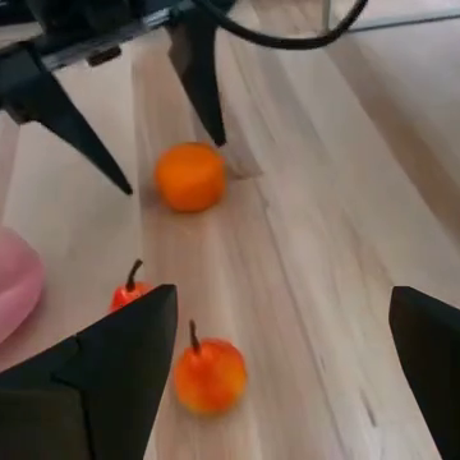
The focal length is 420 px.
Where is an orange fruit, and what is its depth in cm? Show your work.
Position in the image: (189, 171)
Endpoints: (155, 177), (224, 177)
Size in pixels = 224 - 155 = 69 px
Real size ≈ 4.1 cm
Depth = focal length * real size / size in pixels = 420 * 4.1 / 69 = 25.0 cm
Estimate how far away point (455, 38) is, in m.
0.386
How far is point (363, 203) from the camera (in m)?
0.260
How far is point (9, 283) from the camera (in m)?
0.190
